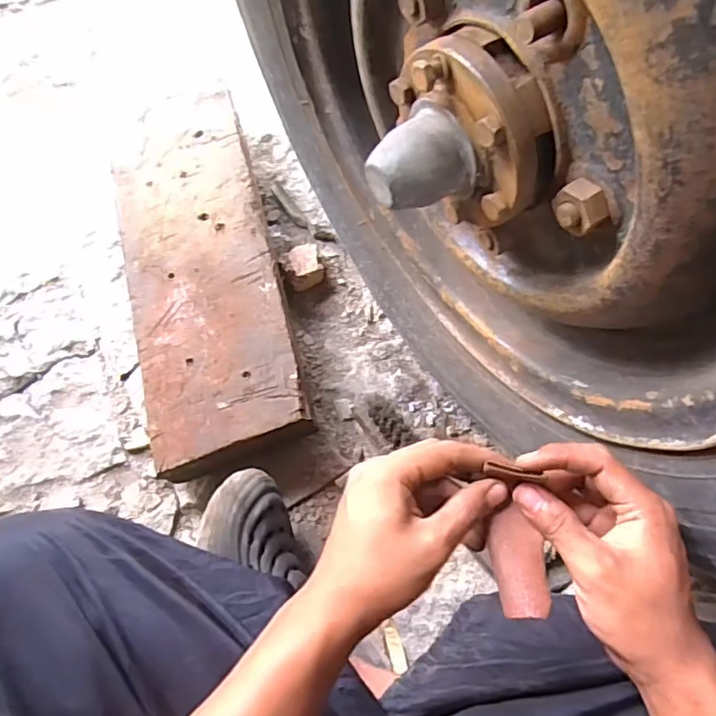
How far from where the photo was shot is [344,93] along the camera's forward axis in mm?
504

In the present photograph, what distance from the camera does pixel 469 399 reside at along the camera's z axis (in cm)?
57.2

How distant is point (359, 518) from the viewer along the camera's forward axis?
0.339 m

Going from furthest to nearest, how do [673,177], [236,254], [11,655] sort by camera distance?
[236,254] → [11,655] → [673,177]

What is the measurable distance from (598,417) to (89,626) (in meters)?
0.355

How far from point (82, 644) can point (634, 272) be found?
0.363 metres

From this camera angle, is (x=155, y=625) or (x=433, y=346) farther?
(x=433, y=346)

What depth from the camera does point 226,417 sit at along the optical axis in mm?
554

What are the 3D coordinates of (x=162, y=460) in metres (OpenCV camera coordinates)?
(-0.184, 0.096, 0.552)

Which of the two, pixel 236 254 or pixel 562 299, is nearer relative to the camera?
pixel 562 299

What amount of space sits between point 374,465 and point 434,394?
1.058 feet

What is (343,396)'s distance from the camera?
655 mm

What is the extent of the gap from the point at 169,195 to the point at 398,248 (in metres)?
0.283

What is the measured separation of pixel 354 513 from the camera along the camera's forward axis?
1.124ft

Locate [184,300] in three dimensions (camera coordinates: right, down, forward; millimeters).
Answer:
(-180, -60, 610)

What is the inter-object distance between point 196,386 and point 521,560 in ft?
1.142

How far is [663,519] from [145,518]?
478 mm

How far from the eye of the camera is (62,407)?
659mm

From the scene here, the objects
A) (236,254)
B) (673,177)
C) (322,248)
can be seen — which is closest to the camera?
(673,177)

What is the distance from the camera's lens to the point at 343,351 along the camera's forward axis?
687mm

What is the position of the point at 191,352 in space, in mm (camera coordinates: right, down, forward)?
(-166, -6, 585)

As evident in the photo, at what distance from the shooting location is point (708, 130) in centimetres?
24.0

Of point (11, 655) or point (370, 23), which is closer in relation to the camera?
point (11, 655)
